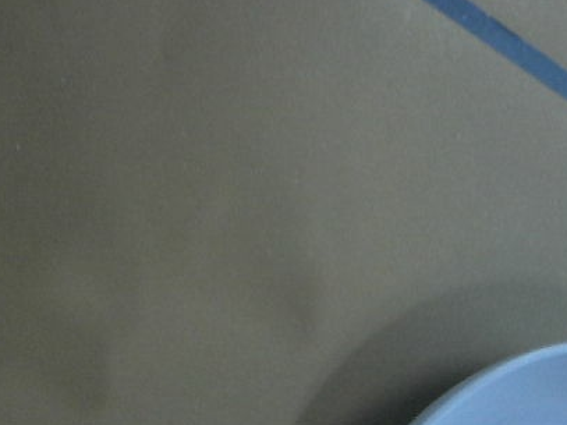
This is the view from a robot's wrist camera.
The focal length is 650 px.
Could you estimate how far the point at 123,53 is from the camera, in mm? It's about 189 mm away.
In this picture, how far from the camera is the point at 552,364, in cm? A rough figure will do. 22 cm, roughly.
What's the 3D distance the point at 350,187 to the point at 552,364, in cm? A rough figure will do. The distance is about 9 cm.
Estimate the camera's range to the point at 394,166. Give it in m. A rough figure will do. Roughly 0.22 m from the viewpoint.
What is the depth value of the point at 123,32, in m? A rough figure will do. 0.19 m or so.
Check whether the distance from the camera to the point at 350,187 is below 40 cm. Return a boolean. True
